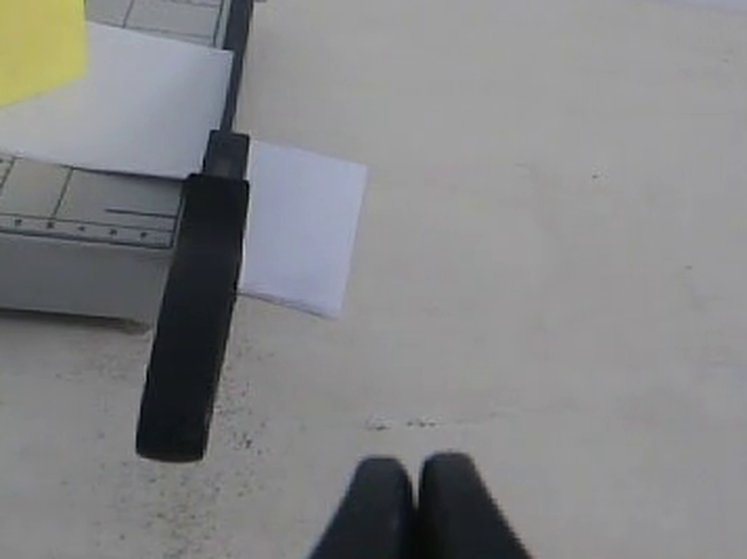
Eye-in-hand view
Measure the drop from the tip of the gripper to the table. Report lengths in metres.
0.164 m
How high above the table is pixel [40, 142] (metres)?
0.039 m
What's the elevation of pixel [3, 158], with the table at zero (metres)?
0.039 m
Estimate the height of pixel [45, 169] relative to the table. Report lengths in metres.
0.038 m
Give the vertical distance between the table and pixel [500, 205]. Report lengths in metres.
0.000 m
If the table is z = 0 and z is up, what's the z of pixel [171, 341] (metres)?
0.068 m
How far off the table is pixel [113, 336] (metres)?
0.000 m
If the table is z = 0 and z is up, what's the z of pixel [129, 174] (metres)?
0.038 m
